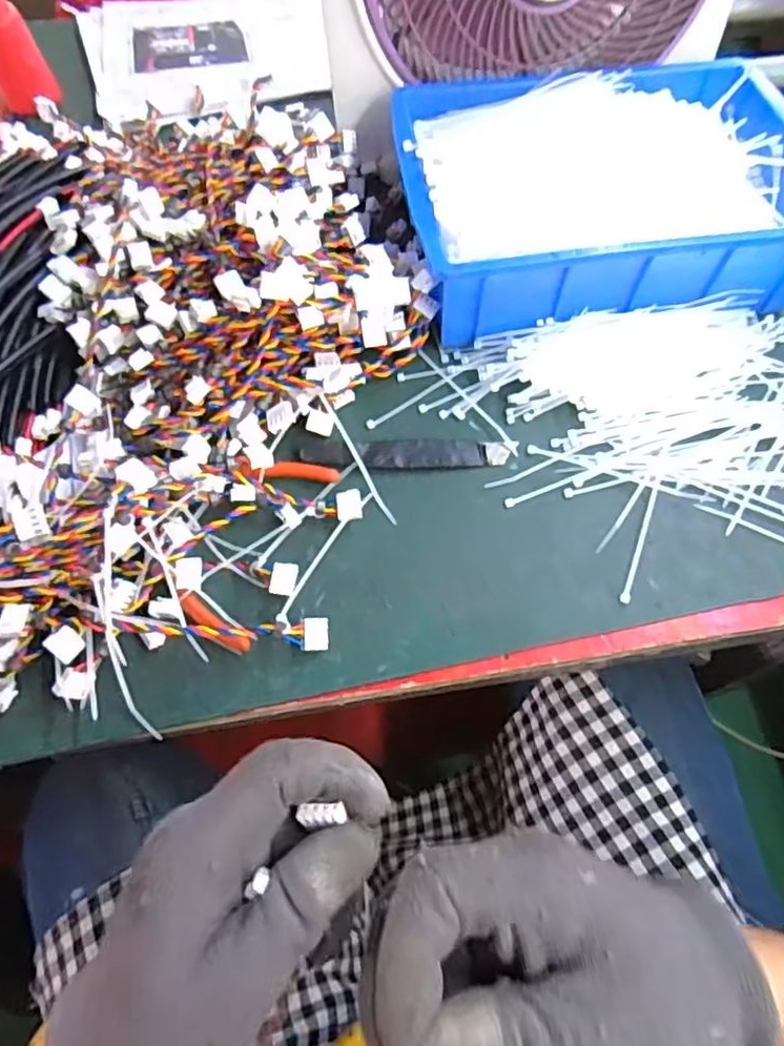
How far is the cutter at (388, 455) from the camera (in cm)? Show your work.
Edge pixels: (293, 451), (508, 458)
True span across the view ~ 14.2 cm
Span in the image = sqrt((508 - 293)**2 + (458 - 451)**2) = 215 px
Focal length ~ 640 px
Distance = focal length * true span / span in the image = 640 * 14.2 / 215 = 42.3 cm
